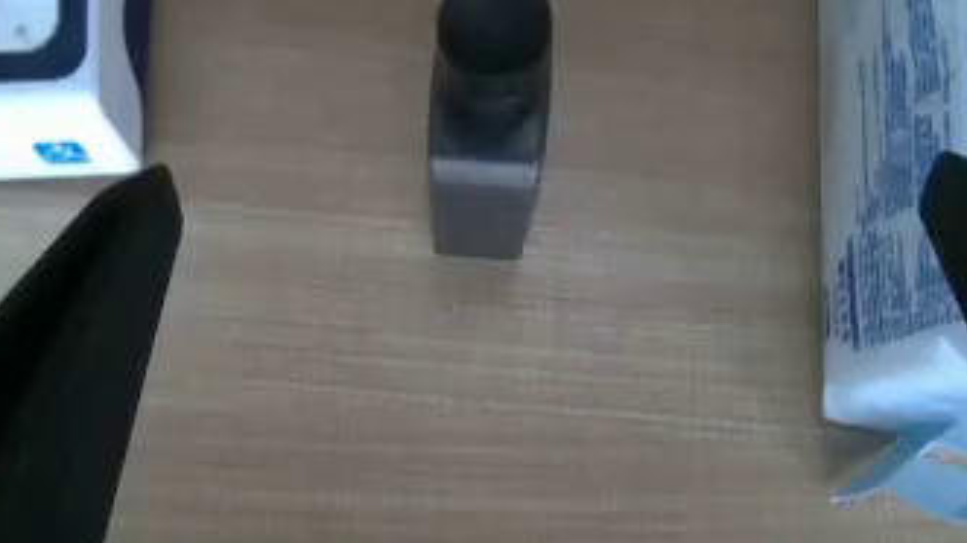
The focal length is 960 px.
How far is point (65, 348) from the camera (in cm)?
8.8
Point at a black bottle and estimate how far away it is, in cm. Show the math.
Location: (492, 71)
Edge pixels: (430, 91), (550, 91)
Span in pixels = 550 - 430 = 120 px
Actual span ~ 3.4 cm
Depth = focal length * actual span / span in pixels = 960 * 3.4 / 120 = 27.2 cm
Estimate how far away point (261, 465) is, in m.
0.35
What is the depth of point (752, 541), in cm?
35.3
